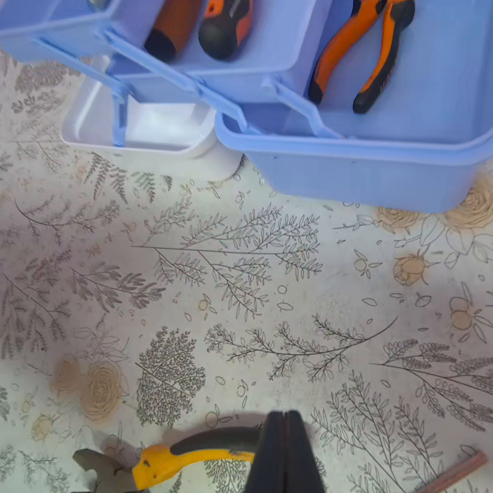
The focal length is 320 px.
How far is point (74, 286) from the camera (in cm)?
28.3
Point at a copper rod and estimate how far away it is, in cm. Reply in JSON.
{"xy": [466, 466], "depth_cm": 15.8}
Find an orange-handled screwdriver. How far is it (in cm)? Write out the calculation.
Pixel: (225, 27)
Edges: (206, 7), (252, 21)
Apparent span = √((252 - 206)² + (21 - 7)²) = 48 px
Actual span ≈ 2.7 cm
Depth = focal length × actual span / apparent span = 320 × 2.7 / 48 = 18.0 cm
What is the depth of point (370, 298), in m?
0.200
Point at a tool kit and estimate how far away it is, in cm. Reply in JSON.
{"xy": [360, 78], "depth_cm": 25.5}
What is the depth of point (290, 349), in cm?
20.5
